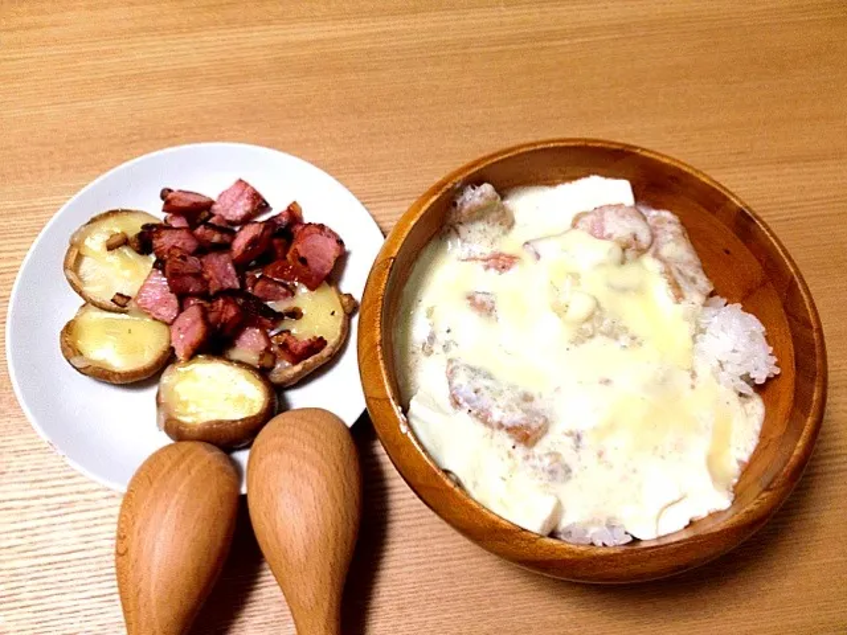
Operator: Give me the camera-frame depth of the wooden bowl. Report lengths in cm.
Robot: 50.7
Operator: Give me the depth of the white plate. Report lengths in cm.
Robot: 55.4
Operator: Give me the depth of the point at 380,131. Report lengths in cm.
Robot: 61.6
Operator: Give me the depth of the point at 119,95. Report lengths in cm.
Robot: 62.0
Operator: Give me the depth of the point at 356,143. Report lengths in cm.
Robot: 61.2
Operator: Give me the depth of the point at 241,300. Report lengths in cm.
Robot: 54.8
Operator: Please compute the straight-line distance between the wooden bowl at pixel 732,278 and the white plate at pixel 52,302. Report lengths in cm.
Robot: 30.9
